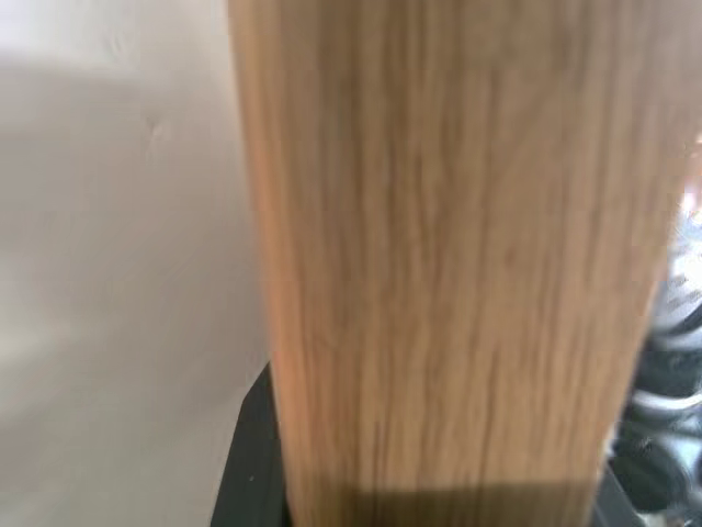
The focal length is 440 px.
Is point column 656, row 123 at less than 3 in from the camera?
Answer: Yes.
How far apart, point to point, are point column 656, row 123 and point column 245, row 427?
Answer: Around 2.7 in.
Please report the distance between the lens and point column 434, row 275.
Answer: Around 2.1 in.
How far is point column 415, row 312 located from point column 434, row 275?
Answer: Around 0.2 in.
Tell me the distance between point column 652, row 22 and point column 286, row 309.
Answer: Around 2.0 in.
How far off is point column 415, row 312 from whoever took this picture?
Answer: Around 2.1 in.
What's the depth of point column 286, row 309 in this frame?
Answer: Around 2.1 in.
